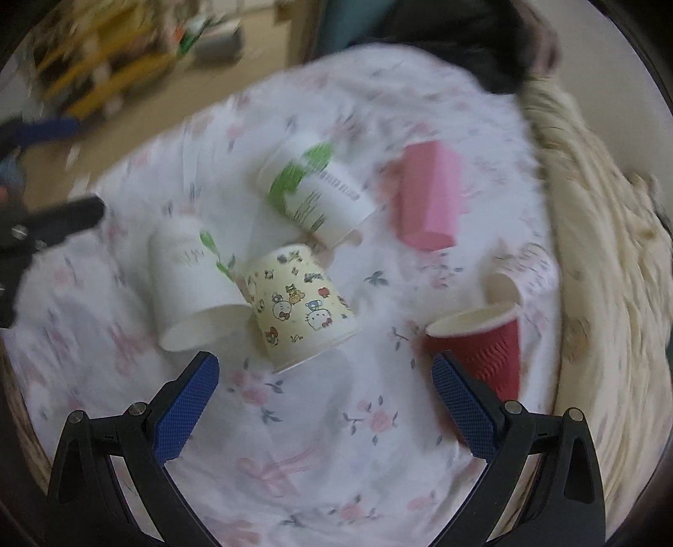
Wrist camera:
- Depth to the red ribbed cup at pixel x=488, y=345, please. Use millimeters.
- 157 mm
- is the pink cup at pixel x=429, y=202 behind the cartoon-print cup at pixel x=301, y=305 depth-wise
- yes
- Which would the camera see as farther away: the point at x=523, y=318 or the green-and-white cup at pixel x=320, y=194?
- the point at x=523, y=318
